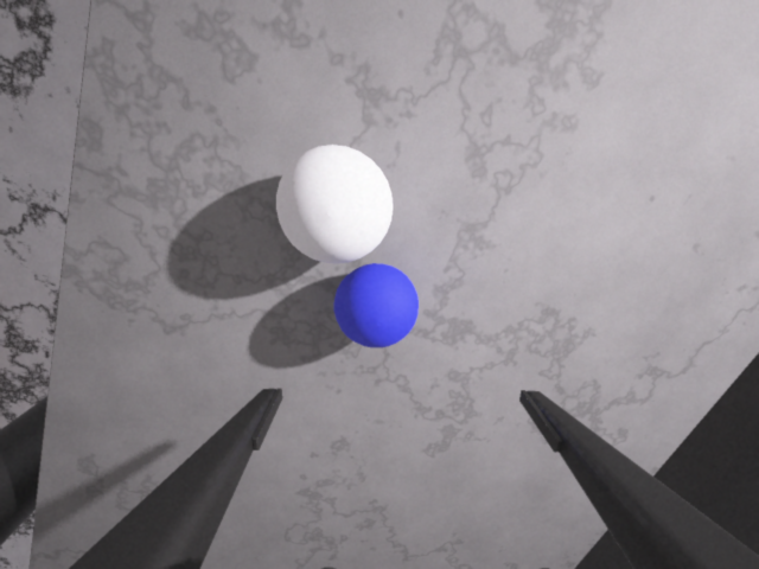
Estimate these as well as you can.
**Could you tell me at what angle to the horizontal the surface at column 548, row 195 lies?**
0 degrees.

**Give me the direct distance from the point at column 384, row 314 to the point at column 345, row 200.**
6.9cm.

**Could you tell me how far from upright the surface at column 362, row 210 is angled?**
63 degrees.

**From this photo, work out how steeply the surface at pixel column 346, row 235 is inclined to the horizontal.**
24 degrees.

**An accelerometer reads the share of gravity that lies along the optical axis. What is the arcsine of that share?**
71 degrees.

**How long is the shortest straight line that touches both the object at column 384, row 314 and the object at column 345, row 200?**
0.8cm.

